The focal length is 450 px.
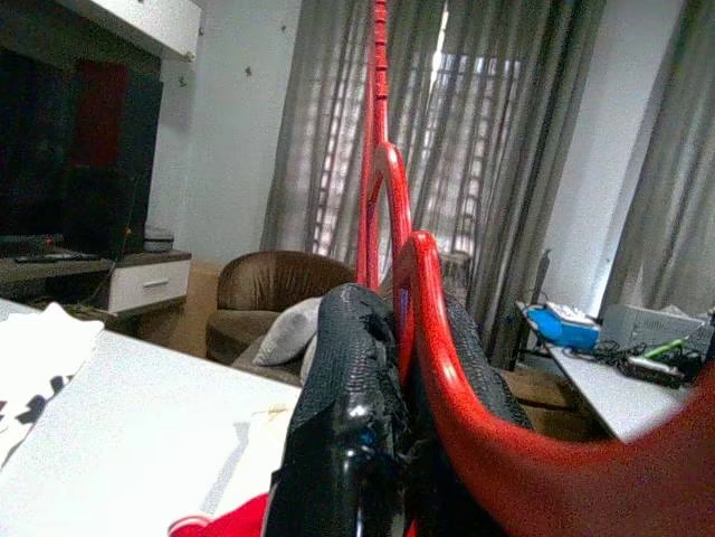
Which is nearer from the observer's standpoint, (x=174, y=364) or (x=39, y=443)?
(x=39, y=443)

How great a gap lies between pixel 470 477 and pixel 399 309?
31 millimetres

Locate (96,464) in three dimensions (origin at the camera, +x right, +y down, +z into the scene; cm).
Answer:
(-28.5, 22.2, 49.5)

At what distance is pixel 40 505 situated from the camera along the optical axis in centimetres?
42.8

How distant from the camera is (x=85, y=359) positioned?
0.74 metres

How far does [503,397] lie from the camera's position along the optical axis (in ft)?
0.24

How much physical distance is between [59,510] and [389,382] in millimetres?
503

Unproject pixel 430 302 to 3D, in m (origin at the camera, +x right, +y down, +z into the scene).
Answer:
(0.011, 0.006, 0.070)

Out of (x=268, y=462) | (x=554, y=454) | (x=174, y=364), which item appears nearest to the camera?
(x=554, y=454)

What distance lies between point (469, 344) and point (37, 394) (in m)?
0.70

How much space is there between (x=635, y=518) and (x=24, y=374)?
76.5 centimetres

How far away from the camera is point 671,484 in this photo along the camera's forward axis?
0.06 meters

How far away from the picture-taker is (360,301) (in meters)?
0.08

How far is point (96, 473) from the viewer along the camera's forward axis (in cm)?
48.1

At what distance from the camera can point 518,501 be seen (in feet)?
0.20

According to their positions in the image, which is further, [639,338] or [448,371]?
[639,338]

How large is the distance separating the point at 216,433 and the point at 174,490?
12.2cm

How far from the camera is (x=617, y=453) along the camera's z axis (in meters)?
0.06

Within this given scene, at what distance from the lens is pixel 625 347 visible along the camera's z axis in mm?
1345

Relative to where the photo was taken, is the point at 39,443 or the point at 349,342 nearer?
the point at 349,342

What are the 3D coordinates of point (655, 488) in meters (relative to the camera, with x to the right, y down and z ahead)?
(0.040, 0.030, 0.060)

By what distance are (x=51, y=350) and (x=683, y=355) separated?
4.911ft

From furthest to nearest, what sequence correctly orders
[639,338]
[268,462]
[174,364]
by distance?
[639,338] > [174,364] > [268,462]
